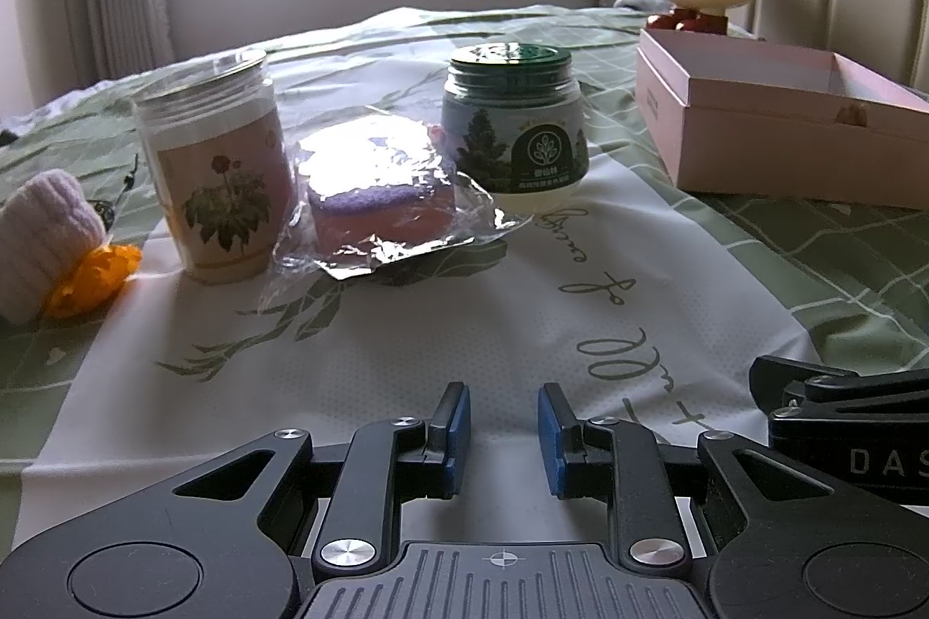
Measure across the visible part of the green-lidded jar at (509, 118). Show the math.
Actual size ≈ 7.4 cm
Opposite edges: (441, 111), (583, 127)
Apparent size = √((583 − 441)² + (127 − 111)²) = 143 px
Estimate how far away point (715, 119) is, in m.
0.259
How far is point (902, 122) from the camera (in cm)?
23.8
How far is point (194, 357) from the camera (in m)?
0.183
